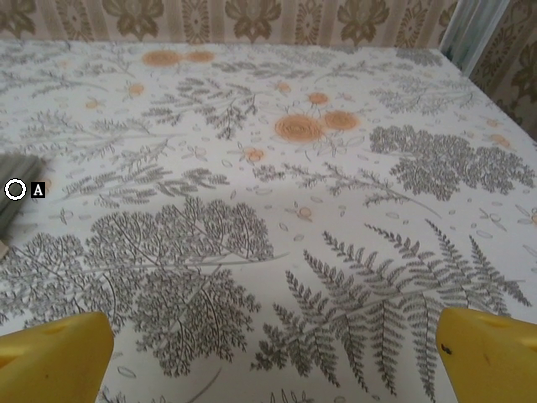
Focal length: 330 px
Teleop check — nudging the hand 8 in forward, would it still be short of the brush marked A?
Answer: No
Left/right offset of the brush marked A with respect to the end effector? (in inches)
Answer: Left 6.3 in
